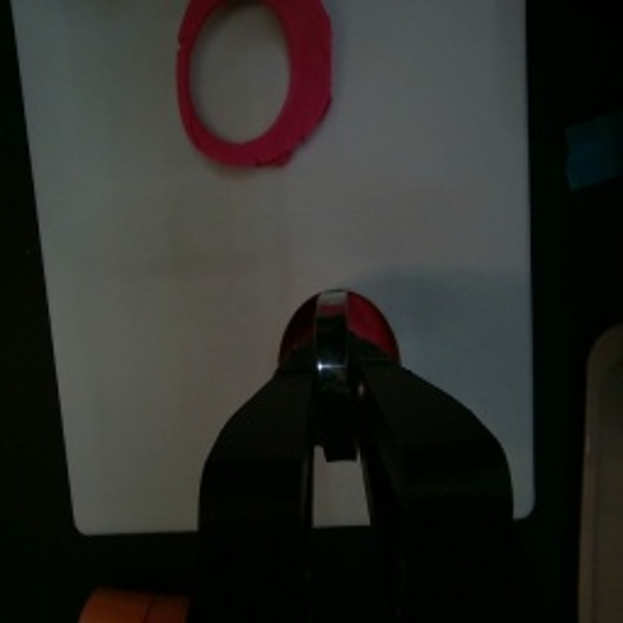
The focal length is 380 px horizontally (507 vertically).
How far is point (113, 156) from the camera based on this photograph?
213 mm

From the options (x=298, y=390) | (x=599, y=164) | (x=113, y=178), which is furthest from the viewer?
(x=113, y=178)

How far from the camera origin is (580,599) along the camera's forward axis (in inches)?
8.11

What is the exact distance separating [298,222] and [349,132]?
44 millimetres

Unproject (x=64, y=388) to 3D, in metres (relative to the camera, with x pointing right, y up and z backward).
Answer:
(-0.150, -0.035, -0.229)

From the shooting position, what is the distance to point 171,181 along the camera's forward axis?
0.211 metres

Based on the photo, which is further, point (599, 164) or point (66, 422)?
point (66, 422)

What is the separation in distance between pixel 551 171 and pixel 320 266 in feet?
0.400

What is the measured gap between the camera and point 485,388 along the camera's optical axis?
0.668ft

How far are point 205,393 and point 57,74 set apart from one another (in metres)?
0.158

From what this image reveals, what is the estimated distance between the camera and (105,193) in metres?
0.215

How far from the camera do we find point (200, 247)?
21.3 cm

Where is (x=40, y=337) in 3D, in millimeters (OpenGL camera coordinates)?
(-165, -12, -229)

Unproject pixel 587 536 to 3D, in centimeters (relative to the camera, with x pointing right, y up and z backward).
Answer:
(14.7, -9.0, -20.1)

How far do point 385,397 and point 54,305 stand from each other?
0.707 ft

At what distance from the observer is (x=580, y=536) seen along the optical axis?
202 millimetres

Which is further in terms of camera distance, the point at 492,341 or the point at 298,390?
the point at 492,341

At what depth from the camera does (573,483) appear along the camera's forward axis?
0.671ft

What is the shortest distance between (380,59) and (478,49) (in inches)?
1.89

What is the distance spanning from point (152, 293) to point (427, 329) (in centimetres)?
15.5

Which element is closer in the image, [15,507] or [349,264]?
[349,264]

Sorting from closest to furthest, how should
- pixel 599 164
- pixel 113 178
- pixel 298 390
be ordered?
pixel 298 390, pixel 599 164, pixel 113 178

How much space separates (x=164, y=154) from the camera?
210 millimetres
